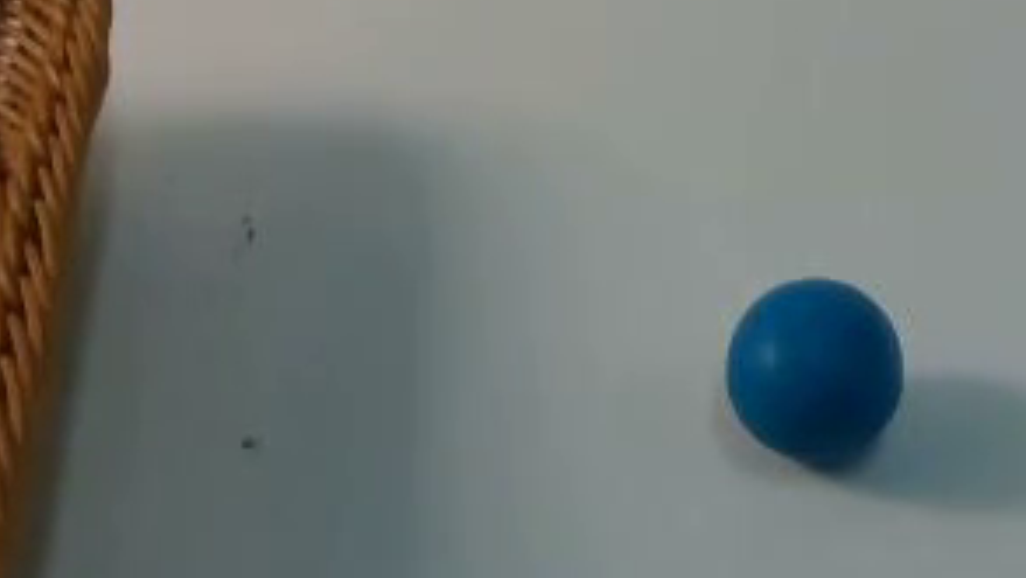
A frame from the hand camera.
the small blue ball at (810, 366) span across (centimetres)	4.3
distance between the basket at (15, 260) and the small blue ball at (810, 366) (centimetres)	18.3
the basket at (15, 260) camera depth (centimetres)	48.8
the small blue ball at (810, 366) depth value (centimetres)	49.1
